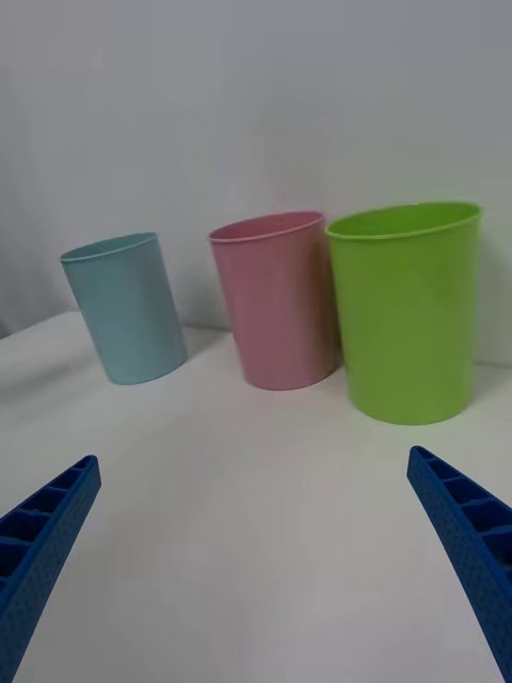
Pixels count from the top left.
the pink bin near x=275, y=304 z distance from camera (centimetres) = 51.9
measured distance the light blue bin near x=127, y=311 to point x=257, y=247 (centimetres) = 25.1
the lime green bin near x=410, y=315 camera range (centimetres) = 40.6
